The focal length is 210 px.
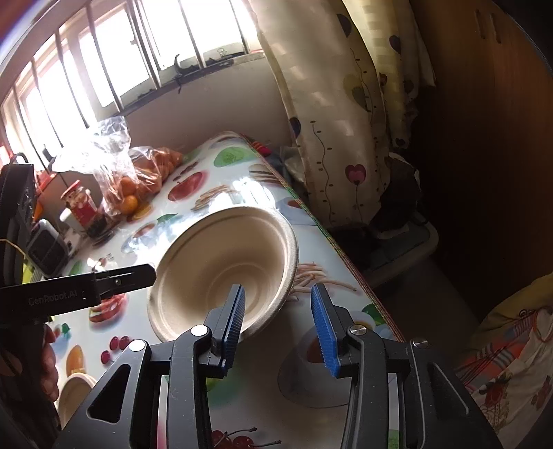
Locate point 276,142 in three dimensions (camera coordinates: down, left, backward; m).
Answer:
(-0.294, -0.001, -0.636)

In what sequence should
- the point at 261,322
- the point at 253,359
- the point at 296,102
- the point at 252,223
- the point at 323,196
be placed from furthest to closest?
the point at 323,196 → the point at 296,102 → the point at 252,223 → the point at 253,359 → the point at 261,322

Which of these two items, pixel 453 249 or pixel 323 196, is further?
pixel 453 249

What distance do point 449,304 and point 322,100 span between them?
78.2 cm

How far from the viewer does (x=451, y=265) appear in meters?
0.59

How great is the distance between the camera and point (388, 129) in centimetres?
59.4

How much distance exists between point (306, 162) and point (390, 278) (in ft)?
1.28

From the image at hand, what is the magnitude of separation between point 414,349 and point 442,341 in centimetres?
74.0

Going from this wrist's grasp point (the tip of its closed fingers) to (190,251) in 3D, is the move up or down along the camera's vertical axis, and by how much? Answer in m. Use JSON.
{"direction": "up", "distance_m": 0.020}

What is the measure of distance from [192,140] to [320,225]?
0.51 metres

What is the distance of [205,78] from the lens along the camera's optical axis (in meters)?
0.46

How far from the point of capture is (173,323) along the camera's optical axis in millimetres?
139

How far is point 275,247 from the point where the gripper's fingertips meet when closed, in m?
0.04

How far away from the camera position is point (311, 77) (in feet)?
0.98

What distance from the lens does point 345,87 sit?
287mm

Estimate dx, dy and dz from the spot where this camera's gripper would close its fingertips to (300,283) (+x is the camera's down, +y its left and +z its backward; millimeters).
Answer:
(4, -19, -44)

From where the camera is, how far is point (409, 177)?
0.47 m

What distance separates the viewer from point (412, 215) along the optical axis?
1.958 feet

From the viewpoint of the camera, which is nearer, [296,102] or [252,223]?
[252,223]

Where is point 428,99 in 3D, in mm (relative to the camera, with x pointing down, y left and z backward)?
(-440, -496, -450)

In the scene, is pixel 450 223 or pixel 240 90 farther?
pixel 450 223

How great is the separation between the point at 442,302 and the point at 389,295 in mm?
225

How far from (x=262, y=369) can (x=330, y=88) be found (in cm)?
40.3

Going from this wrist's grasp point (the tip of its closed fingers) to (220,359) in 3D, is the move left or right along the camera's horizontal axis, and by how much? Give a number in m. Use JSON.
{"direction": "left", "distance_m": 0.021}

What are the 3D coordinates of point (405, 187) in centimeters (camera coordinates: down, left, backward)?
(-12.1, -33.6, -46.8)

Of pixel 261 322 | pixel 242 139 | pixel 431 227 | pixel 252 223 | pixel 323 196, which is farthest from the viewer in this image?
pixel 431 227

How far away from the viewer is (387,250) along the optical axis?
0.54 m
